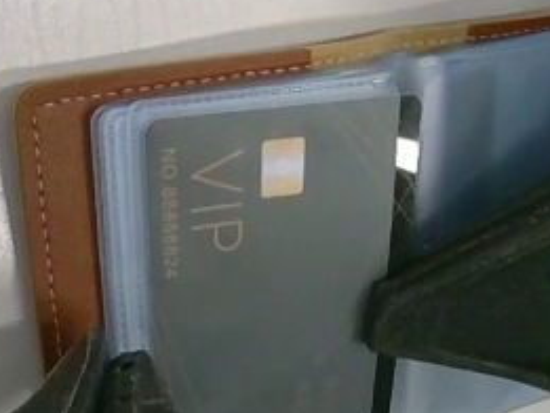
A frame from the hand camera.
the surface at (504, 323) distance from viewpoint: 17 cm
the surface at (1, 315) → the surface at (504, 323) length: 10 cm
lens-to-surface at (211, 53) distance: 16 cm
the surface at (237, 171) distance to camera: 16 cm
camera-to-surface at (525, 291) distance: 17 cm
camera range to the surface at (85, 346): 14 cm
